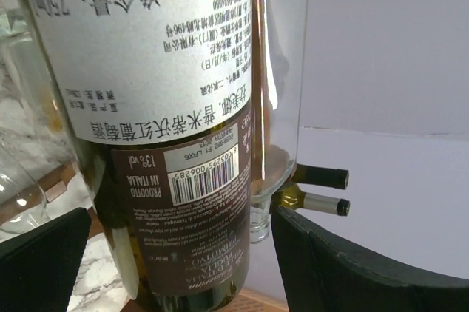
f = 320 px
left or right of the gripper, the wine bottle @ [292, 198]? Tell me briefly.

Right, as far as I can tell.

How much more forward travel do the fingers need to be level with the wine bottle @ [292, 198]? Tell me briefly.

Close to 23.5 cm.

